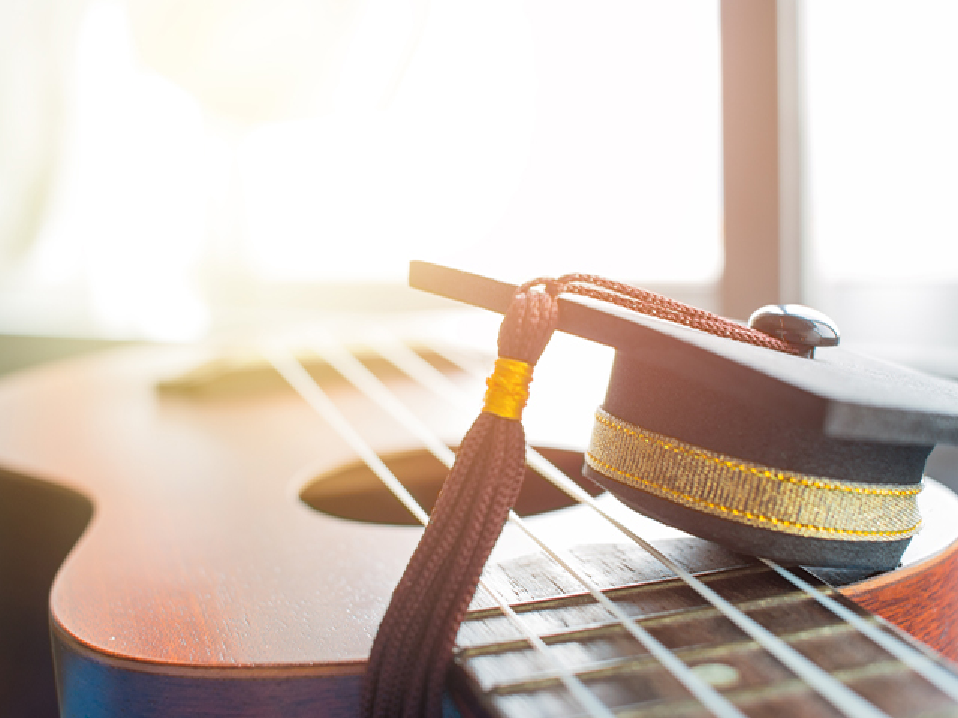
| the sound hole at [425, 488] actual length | 2 in. |
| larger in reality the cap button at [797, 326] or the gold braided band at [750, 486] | The gold braided band. |
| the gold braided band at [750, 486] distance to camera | 5 in. |
